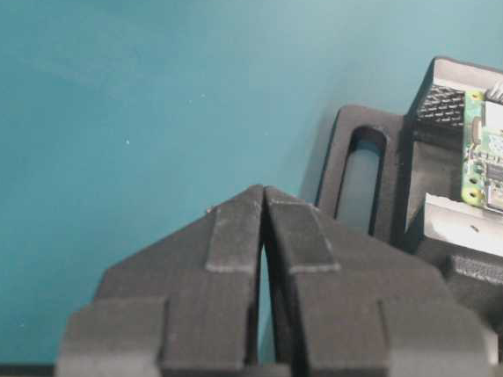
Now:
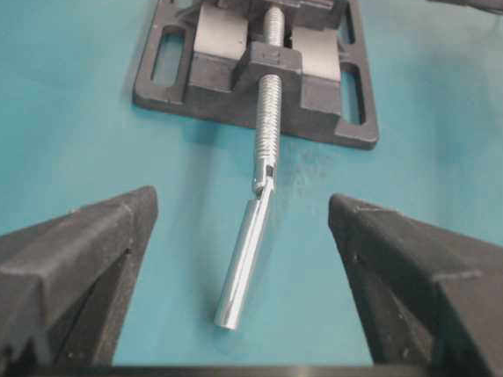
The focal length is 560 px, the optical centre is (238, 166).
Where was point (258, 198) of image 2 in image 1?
out of view
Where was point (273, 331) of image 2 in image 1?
out of view
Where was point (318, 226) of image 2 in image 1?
out of view
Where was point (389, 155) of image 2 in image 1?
out of view
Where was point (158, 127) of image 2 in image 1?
out of view
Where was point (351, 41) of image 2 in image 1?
out of view
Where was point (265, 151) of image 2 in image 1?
out of view
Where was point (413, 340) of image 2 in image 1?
on the gripper
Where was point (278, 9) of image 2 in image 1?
out of view
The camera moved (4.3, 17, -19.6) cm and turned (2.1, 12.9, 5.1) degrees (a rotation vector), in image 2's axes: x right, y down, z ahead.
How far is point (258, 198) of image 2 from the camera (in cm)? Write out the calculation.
Match in image 1: out of view, so can't triangulate
Estimated depth: about 27.4 cm
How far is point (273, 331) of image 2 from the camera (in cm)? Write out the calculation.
Match in image 1: out of view, so can't triangulate
Estimated depth: about 27.3 cm
